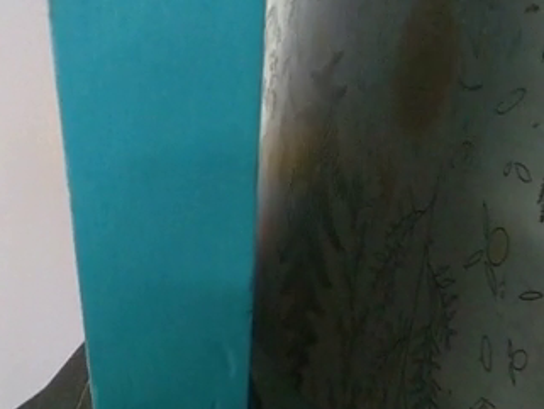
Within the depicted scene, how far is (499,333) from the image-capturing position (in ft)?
0.58

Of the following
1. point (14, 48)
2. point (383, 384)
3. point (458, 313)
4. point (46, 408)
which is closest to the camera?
point (46, 408)

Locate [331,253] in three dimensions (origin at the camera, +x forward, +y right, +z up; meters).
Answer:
(0.305, 0.024, -0.021)

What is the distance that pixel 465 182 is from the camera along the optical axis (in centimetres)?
20.1

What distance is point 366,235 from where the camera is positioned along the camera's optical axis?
267mm

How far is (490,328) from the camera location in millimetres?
179

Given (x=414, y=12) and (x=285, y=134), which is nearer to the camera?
(x=414, y=12)

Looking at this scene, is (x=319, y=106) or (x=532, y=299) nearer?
(x=532, y=299)

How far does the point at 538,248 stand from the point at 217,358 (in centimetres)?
10.0

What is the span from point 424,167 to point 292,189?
157 mm

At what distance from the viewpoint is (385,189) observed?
255 millimetres

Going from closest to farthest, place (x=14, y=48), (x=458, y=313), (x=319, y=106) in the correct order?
(x=458, y=313), (x=319, y=106), (x=14, y=48)

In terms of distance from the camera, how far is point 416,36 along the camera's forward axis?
9.64 inches

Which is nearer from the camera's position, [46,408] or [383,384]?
[46,408]

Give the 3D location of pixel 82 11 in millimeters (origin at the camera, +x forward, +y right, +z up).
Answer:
(70, -18, 19)

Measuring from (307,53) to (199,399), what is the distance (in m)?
0.30

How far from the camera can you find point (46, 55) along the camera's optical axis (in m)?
0.66

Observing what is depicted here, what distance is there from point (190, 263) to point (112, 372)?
0.02m

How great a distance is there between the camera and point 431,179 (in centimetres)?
22.1

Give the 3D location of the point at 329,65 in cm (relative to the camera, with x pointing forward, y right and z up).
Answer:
(33.6, 2.5, 6.2)

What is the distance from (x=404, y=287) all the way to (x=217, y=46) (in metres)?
0.17

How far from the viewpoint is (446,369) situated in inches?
7.79

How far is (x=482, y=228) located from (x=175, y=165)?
0.13 meters
